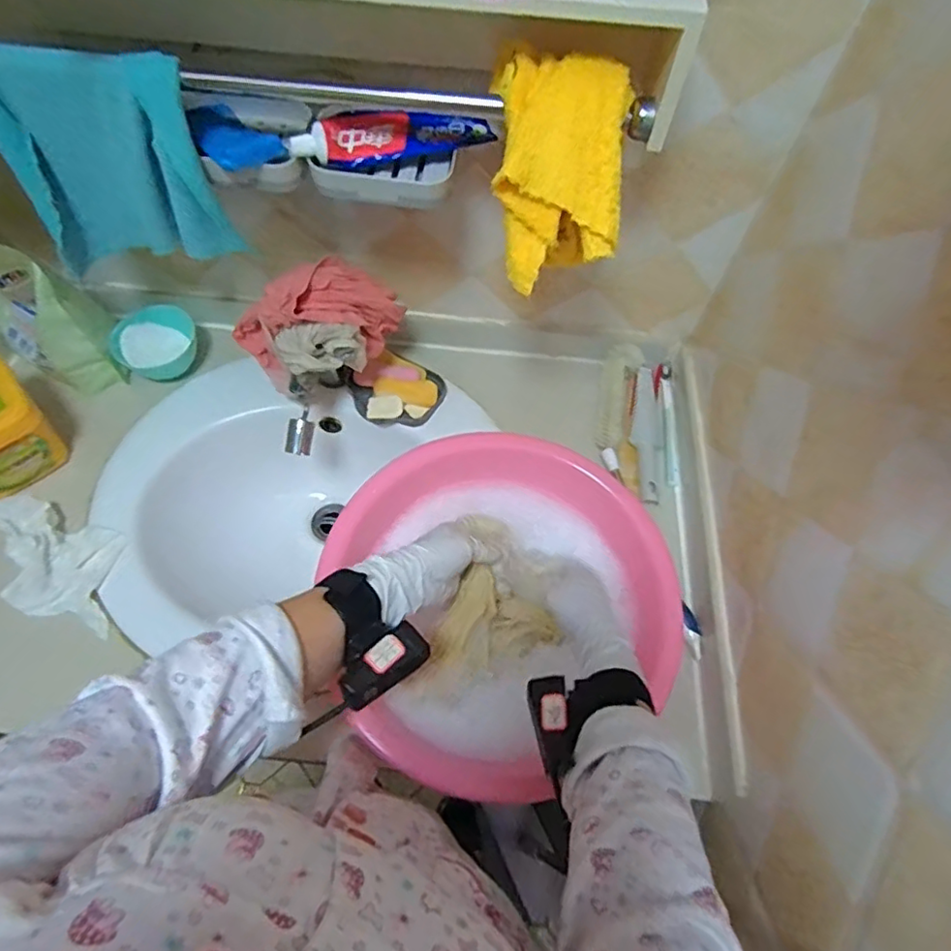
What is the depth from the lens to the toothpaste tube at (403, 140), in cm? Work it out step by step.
Opposite edges: (285, 147), (493, 130)
Actual span parallel to the image plane ≈ 18.3 cm
Span in the image = √((493 - 285)² + (147 - 130)²) = 209 px
Focal length ≈ 600 px
Depth = focal length · actual span / span in the image = 600 · 18.3 / 209 = 52.5 cm
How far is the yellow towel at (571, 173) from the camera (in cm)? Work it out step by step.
Opposite edges: (525, 53), (525, 296)
Actual span parallel to the image plane ≈ 19.2 cm
Span in the image = 296 - 53 = 243 px
Depth = focal length · actual span / span in the image = 600 · 19.2 / 243 = 47.4 cm
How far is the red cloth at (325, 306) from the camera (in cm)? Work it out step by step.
Opposite edges: (380, 282), (276, 388)
Actual span parallel to the image plane ≈ 16.5 cm
Span in the image = √((380 - 276)² + (388 - 282)²) = 148 px
Depth = focal length · actual span / span in the image = 600 · 16.5 / 148 = 66.9 cm
